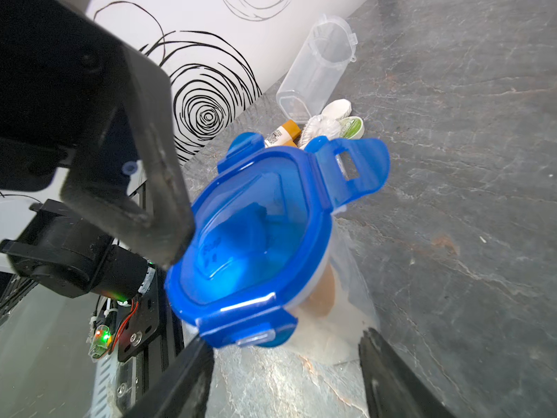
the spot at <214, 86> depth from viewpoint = 55.8 centimeters.
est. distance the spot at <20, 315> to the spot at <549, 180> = 91.4 centimeters.
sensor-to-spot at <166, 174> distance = 7.2 centimeters.
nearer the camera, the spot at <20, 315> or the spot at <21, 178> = The spot at <21, 178>.
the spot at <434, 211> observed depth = 20.7 centimeters.
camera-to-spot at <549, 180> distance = 17.5 centimeters.
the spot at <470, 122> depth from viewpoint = 23.4 centimeters.
